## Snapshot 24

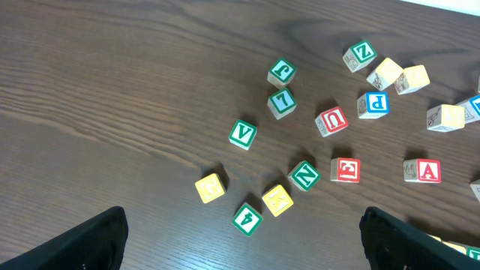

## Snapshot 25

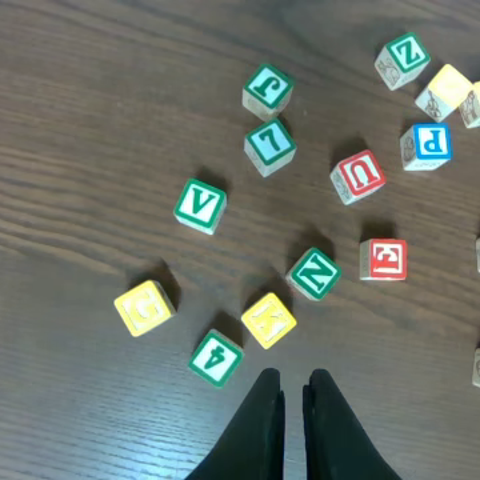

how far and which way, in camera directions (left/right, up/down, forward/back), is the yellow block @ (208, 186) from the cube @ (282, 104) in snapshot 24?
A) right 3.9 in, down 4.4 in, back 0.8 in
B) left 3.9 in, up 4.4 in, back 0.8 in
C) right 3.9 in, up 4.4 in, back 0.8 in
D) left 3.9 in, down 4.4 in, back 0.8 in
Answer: D
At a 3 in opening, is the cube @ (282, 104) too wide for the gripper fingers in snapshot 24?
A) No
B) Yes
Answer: A
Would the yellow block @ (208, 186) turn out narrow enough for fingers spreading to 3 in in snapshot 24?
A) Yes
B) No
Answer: A
